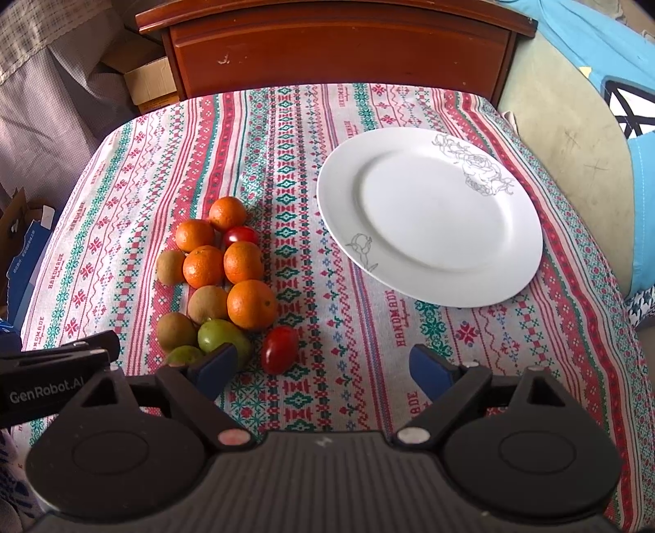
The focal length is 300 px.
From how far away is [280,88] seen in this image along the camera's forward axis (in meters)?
0.32

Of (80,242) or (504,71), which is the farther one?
(504,71)

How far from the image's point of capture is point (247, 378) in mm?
178

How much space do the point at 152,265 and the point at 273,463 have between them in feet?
0.72

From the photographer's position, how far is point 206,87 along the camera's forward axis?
31.5 cm

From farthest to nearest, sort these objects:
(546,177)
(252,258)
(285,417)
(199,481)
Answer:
1. (546,177)
2. (252,258)
3. (285,417)
4. (199,481)

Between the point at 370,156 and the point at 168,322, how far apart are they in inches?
8.79

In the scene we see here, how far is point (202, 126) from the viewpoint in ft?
1.03

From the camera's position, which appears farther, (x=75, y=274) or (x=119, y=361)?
(x=75, y=274)

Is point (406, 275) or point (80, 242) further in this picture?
point (80, 242)

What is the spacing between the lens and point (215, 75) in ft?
0.99

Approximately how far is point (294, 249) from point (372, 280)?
2.40 inches

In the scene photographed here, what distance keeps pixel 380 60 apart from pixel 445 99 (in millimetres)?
100

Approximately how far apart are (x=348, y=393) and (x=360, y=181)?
0.575 ft

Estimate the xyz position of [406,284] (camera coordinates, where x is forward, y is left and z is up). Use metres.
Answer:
(0.197, -0.055, -0.005)

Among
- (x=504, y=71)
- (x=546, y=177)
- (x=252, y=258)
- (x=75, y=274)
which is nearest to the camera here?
(x=252, y=258)

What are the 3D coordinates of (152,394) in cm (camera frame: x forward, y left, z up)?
(7.8, 5.2, -3.6)

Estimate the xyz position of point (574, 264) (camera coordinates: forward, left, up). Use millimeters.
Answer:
(213, -233, 12)

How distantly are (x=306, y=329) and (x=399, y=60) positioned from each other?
0.34 metres

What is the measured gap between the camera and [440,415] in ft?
0.21

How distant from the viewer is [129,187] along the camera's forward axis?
0.901ft

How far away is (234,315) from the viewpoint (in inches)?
7.00

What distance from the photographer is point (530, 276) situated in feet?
0.65
